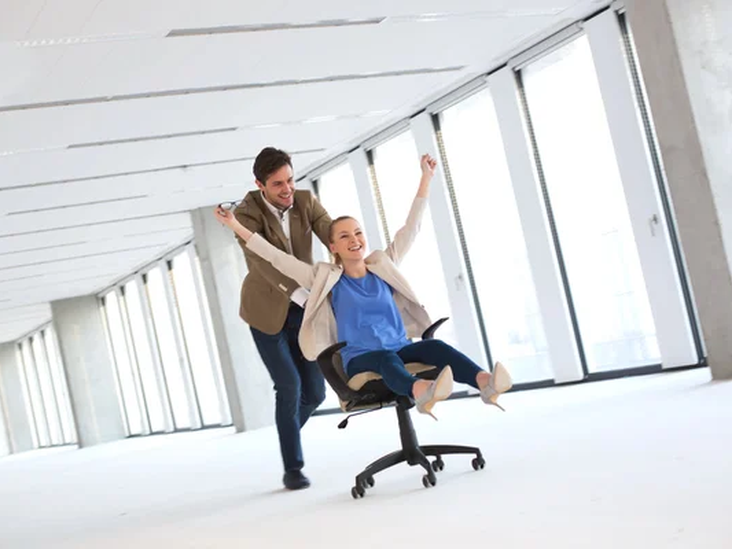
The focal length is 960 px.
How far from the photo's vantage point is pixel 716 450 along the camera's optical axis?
3212mm

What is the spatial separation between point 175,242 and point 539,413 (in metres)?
8.60

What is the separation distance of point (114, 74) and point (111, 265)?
921 centimetres

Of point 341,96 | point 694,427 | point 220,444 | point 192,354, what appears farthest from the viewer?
point 192,354

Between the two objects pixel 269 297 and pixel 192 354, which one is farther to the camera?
pixel 192 354

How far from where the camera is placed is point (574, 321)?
8.01 m

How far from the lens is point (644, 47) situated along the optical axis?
18.7 ft

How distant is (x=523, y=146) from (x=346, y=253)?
4.39 m

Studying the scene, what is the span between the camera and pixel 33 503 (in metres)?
7.17

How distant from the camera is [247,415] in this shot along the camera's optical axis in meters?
11.7

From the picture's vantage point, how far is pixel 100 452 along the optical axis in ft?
47.8

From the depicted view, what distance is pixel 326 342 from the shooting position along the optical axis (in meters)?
3.95

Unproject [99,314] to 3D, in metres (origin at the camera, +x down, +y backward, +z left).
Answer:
(0.79, -18.65, 5.16)

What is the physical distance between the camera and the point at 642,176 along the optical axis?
6982mm

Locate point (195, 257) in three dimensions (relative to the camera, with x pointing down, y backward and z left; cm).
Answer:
(-24, -1358, 240)

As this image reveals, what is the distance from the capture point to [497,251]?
8.84 metres

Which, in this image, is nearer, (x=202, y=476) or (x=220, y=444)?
(x=202, y=476)

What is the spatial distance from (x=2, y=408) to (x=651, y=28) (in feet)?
80.1

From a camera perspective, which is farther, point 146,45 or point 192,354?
point 192,354

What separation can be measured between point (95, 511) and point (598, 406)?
2.99m

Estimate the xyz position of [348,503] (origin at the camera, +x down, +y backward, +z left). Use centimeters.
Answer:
(90, -380, 7)

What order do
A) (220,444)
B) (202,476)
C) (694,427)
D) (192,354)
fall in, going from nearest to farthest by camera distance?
(694,427)
(202,476)
(220,444)
(192,354)

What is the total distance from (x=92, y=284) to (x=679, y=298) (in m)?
12.1
